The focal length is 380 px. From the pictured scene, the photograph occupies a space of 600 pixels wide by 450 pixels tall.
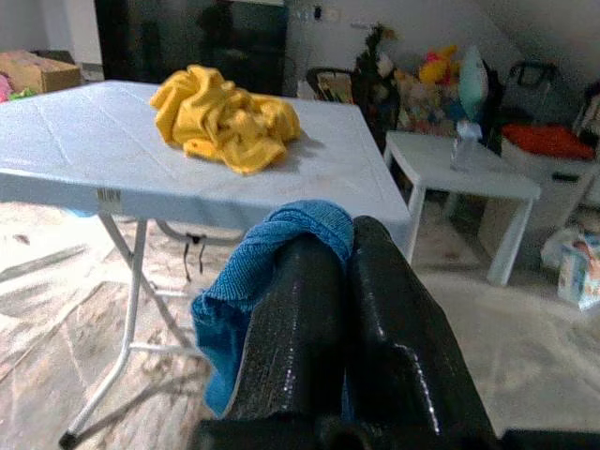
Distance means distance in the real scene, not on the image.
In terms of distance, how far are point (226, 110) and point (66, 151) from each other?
0.215 m

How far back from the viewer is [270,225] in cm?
8.4

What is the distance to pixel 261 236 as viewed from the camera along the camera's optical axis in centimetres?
8.2

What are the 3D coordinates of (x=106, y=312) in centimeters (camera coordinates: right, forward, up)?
(-62.9, 123.6, -30.2)

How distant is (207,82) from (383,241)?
50.6 cm

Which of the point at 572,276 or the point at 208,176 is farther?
the point at 572,276

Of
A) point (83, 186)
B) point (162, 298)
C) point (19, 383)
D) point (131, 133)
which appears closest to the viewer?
point (83, 186)

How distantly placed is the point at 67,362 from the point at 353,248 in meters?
1.241

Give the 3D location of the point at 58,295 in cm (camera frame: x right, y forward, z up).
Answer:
(-81.9, 128.9, -25.7)

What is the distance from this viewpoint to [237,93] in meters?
0.554

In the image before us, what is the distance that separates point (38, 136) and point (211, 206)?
30.4 centimetres

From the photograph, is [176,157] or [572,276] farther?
[572,276]

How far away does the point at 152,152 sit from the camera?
523mm

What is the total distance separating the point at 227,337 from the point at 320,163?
19.47 inches

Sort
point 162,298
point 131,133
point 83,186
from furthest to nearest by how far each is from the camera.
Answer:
1. point 162,298
2. point 131,133
3. point 83,186

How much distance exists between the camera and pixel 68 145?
0.516 m

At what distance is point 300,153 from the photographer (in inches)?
23.89

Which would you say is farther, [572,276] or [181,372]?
[572,276]

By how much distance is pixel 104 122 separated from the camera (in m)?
0.635

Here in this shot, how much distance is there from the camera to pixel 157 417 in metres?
0.938

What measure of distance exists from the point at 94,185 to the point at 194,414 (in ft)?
2.447

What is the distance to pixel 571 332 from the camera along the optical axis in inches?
53.49

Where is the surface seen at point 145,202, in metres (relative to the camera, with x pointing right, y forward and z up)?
(-0.176, 0.435, 0.020)
